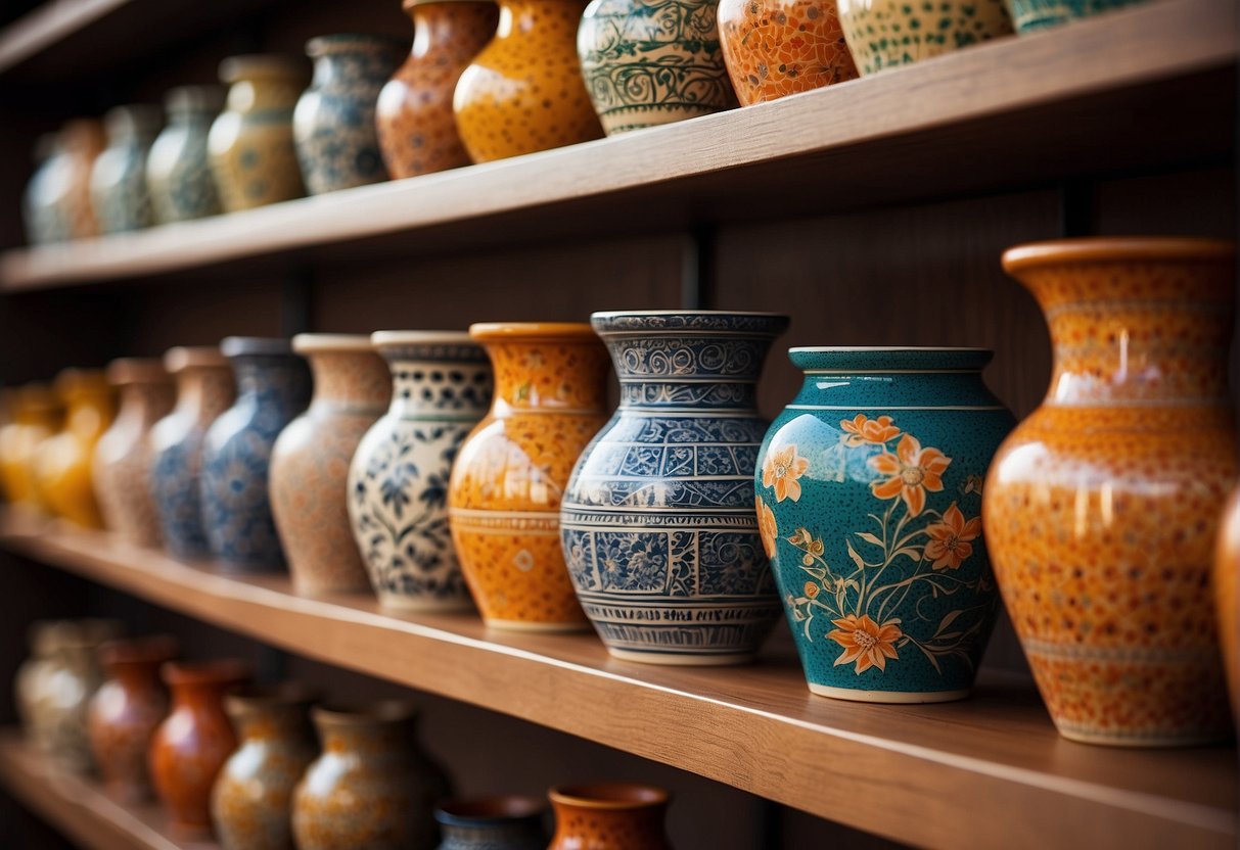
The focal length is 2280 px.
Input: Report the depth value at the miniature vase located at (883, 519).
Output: 1.27 m
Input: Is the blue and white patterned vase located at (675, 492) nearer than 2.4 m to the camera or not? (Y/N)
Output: Y
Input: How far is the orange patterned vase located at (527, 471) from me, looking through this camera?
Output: 1.54 m
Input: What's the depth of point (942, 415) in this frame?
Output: 1.29 m
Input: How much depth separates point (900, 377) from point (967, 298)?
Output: 0.21 m
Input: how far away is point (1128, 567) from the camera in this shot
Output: 1.14 m
